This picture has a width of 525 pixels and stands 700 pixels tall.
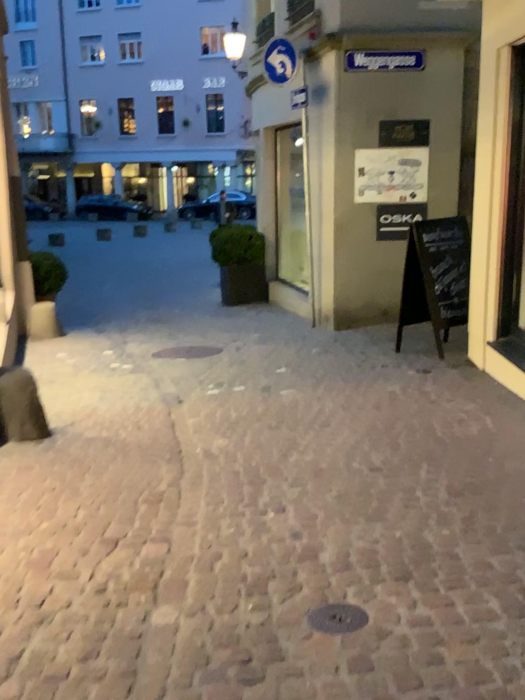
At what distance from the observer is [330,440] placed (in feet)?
15.2

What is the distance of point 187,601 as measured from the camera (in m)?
2.83

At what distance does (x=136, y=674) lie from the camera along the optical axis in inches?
93.5

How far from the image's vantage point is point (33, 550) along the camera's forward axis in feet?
10.7

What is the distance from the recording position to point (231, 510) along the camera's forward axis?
12.1 feet

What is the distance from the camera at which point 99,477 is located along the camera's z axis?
13.7 ft

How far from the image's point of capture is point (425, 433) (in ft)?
15.5

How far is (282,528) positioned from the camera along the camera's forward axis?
346 centimetres

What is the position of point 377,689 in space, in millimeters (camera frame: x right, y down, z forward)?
(329, 965, 2246)

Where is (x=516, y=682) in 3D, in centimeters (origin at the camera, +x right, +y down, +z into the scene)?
(73, 95, 224)

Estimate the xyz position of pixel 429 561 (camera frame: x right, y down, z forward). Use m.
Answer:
(0.65, 0.82, 3.05)

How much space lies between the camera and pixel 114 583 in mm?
2975

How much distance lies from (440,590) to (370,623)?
343 mm
